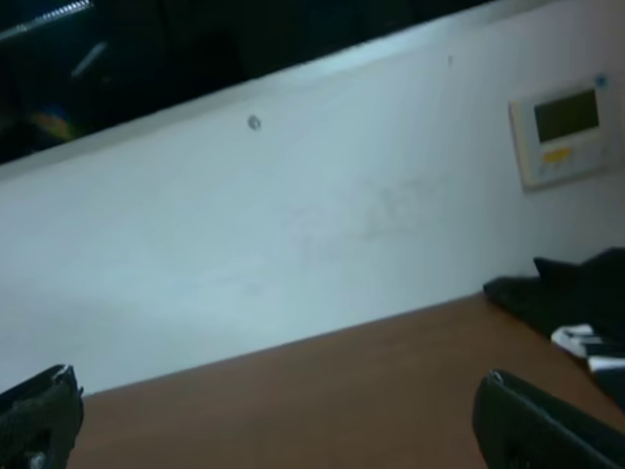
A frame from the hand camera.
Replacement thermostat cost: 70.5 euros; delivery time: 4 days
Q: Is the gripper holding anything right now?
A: No, nothing can be seen between the gripper's fingers.
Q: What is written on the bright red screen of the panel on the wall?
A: The panel's screen is not bright red but a dark olive-green, and no writing can be made out on it.
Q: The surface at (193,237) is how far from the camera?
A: 23.5 inches.
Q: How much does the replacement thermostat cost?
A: The replacement thermostat costs 70.5 euros.
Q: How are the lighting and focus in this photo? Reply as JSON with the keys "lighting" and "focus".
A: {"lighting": "dim", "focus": "soft and blurry"}
